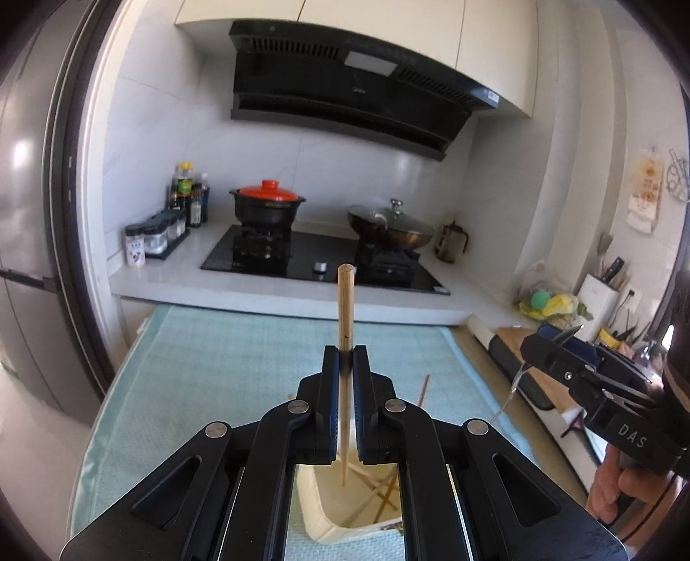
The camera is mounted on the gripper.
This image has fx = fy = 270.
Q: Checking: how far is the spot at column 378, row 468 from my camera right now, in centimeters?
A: 27.4 cm
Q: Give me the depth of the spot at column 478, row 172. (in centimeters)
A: 101.6 cm
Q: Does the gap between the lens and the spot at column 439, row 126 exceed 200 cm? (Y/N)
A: N
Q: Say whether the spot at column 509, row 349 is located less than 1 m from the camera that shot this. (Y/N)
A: Y
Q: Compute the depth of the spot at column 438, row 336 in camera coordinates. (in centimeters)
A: 68.1 cm
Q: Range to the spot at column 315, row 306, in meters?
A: 0.624 m
